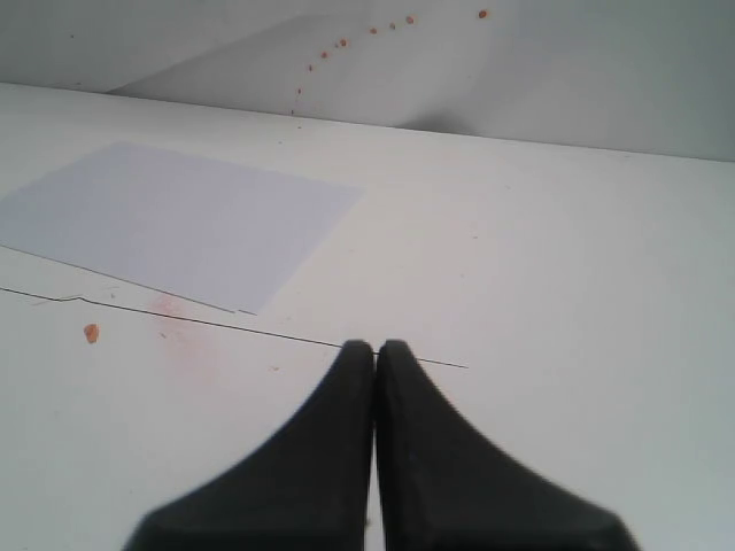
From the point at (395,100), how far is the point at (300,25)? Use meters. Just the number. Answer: 0.140
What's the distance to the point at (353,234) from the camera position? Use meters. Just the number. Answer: 0.498
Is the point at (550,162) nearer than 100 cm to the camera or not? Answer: yes
